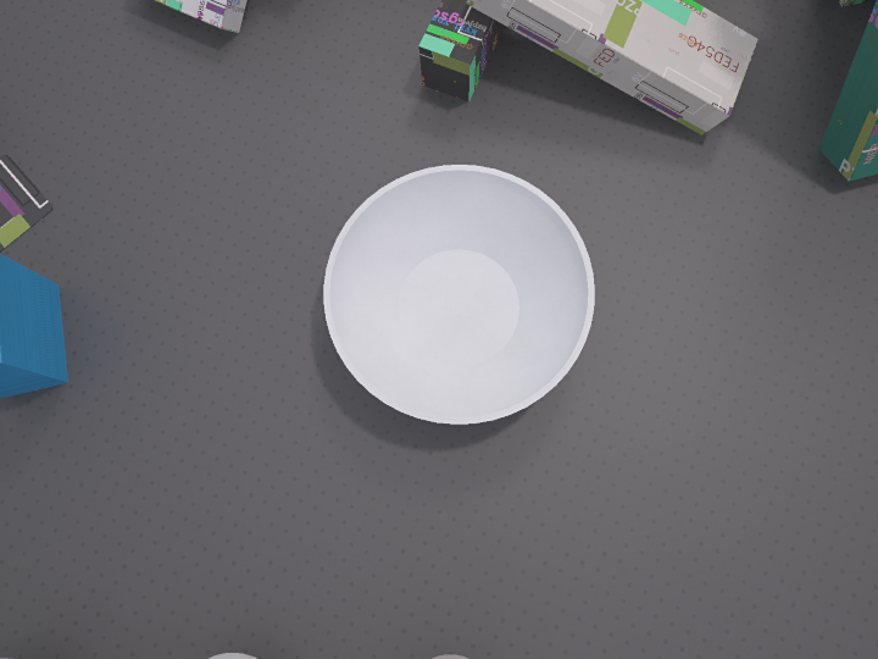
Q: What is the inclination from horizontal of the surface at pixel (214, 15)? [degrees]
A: 33
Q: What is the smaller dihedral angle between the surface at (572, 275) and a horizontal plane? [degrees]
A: 55
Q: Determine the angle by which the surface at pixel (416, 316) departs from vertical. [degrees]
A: 90
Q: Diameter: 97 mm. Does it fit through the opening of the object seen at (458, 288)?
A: yes
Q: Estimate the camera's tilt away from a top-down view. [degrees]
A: 14
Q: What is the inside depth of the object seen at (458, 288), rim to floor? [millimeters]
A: 37
